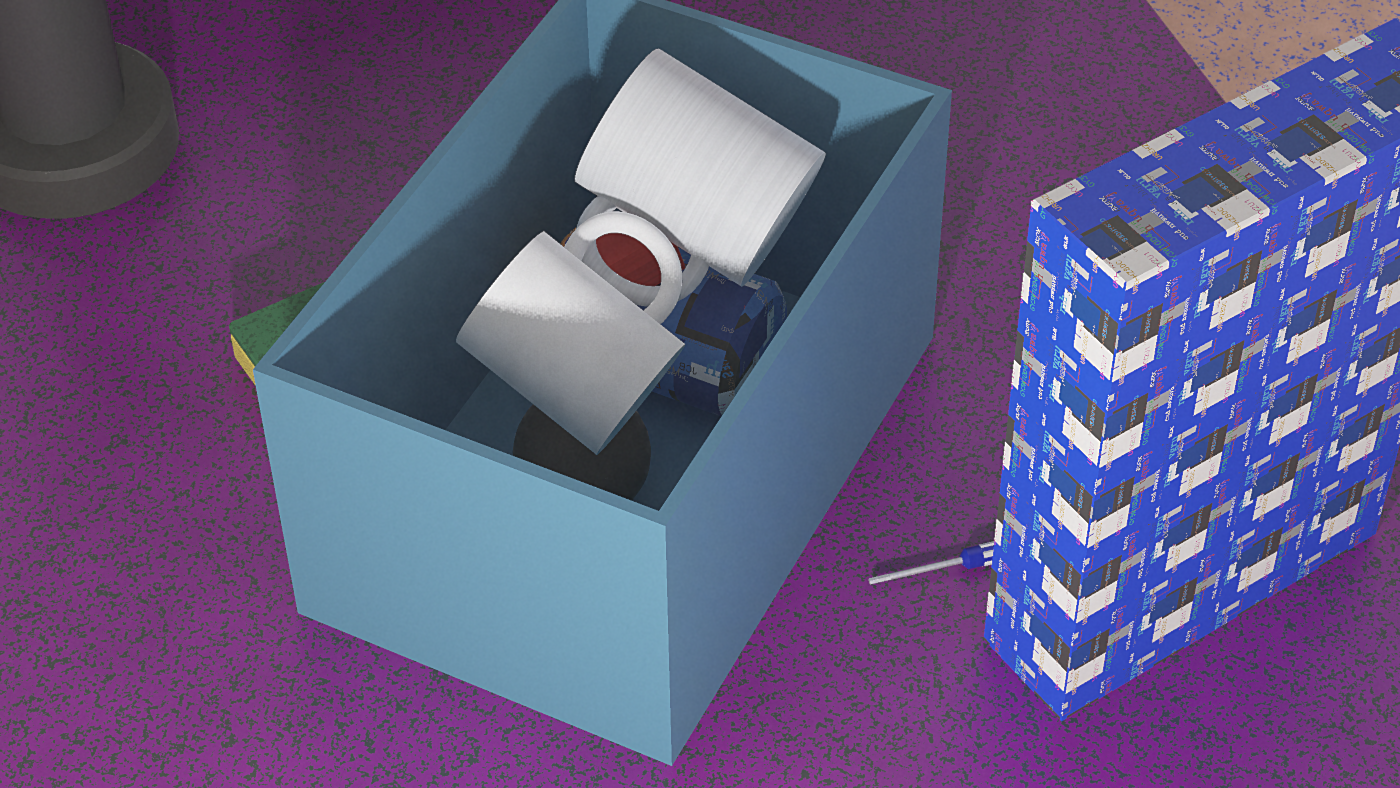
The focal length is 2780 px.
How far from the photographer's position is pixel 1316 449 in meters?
1.25

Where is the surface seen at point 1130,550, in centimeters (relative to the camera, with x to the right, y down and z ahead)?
(18.8, 6.8, 121.0)

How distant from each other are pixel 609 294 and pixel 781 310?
0.14 metres

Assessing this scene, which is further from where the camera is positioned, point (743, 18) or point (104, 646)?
point (743, 18)

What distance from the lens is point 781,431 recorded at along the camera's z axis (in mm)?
1247

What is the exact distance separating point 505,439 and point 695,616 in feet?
0.70

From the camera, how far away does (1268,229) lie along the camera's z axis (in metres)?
1.10

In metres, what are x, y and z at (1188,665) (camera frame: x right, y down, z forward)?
(0.229, 0.127, 1.299)

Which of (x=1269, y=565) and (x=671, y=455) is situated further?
(x=671, y=455)

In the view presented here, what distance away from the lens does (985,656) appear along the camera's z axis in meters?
1.30

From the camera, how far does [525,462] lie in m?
1.16

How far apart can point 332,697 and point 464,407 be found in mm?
186

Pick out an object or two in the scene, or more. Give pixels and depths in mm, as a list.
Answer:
- box [1202,376]: 1149 mm

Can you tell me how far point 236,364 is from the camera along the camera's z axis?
1435 millimetres

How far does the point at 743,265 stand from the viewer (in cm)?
130.2

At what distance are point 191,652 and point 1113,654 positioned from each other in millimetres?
430

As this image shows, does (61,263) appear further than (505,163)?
Yes

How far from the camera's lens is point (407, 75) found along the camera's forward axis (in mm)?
1588
